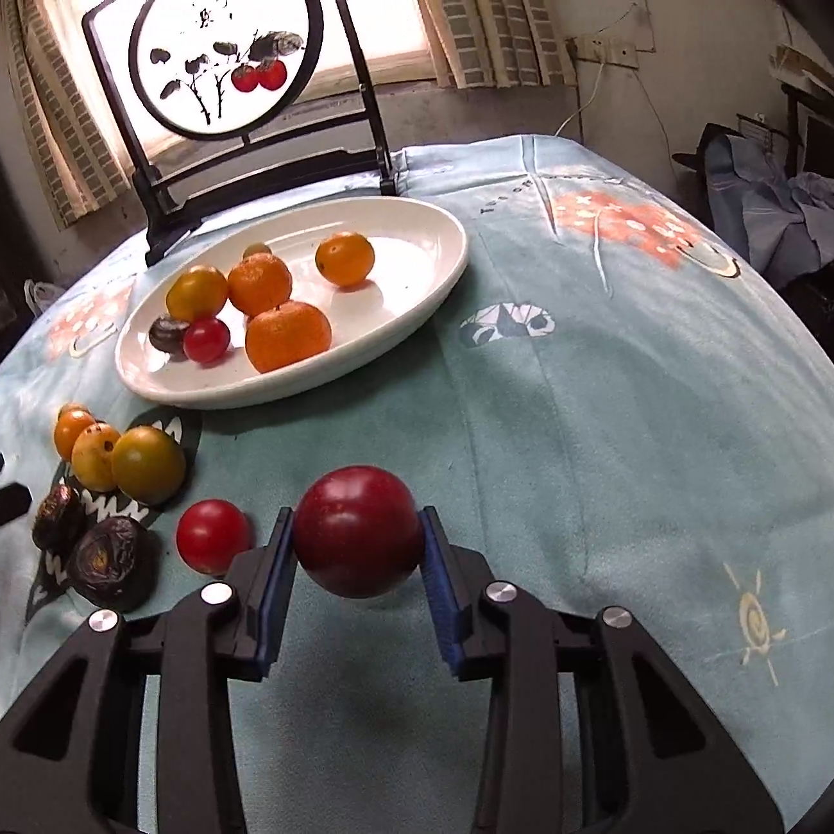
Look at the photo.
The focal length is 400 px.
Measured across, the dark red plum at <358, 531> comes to 4 centimeters.
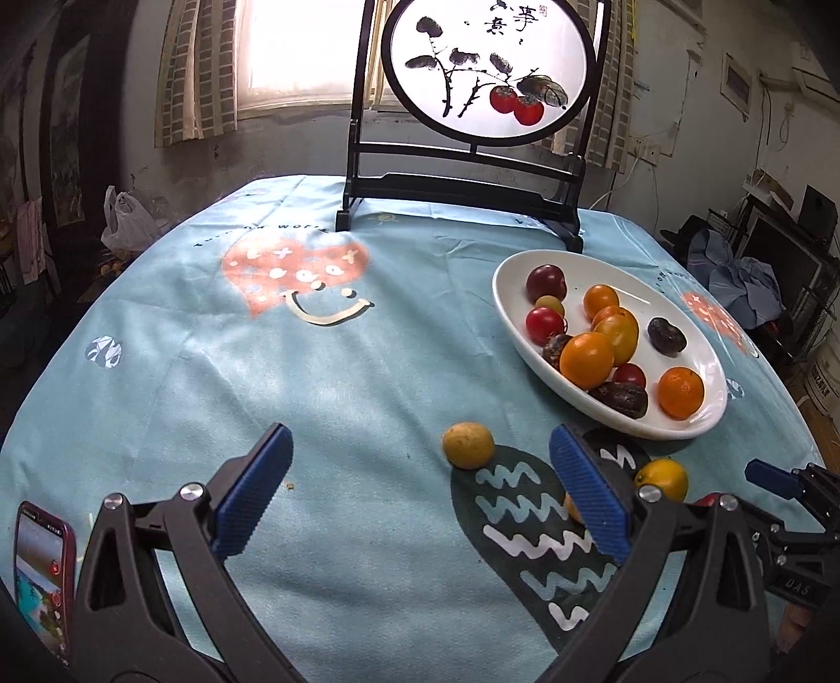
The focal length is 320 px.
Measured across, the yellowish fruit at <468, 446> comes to 3 centimeters.
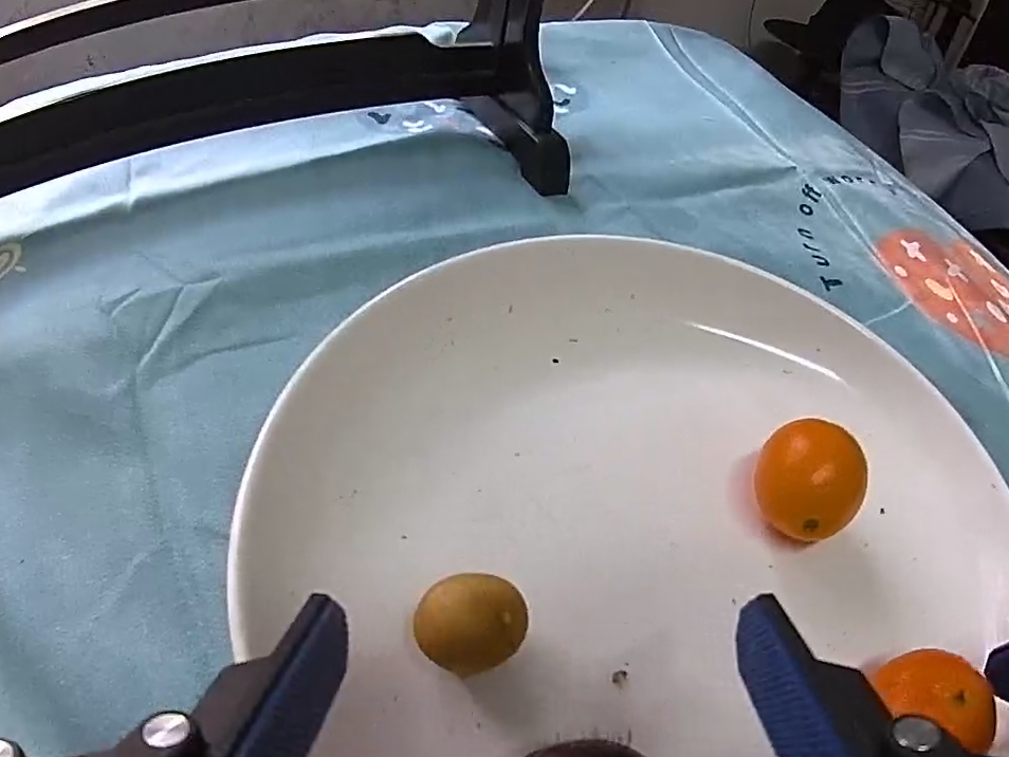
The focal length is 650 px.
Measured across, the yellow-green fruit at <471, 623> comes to 3 centimeters.
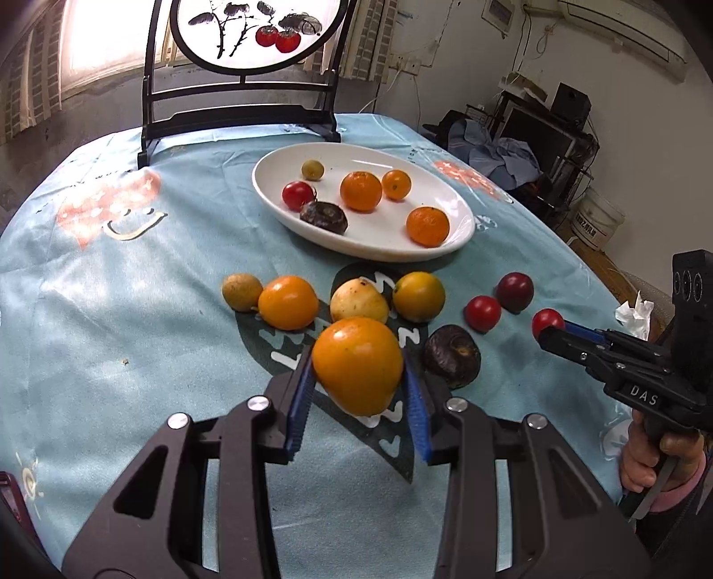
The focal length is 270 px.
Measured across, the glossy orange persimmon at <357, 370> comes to 4 centimeters.
